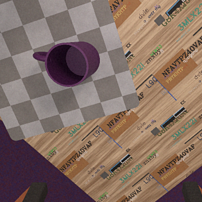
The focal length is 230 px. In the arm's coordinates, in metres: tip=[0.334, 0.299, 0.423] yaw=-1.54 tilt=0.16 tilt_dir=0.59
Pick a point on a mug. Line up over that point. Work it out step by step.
Mug: pixel (69, 62)
Going straight down, the gripper lands at: (136, 79)
Gap right in the picture ≈ -0.135 m
Gap up in the picture ≈ 0.030 m
Picture right, in the arm's axes = (cos(yaw), sin(yaw)) = (cos(-1.54), sin(-1.54)) = (0.031, -1.000)
Picture up, in the arm's axes = (-sin(yaw), cos(yaw)) = (1.000, 0.031)
Move = gap right · picture right + gap up · picture up = -0.135 · (0.031, -1.000) + 0.030 · (1.000, 0.031) = (0.026, 0.136) m
Target = tip + move = (0.334, 0.299) + (0.026, 0.136) = (0.360, 0.435) m
Length of the move = √(0.026² + 0.136²) = 0.138 m
Lined up to begin with (within 0.02 m)? 0.138 ≥ 0.02, so no
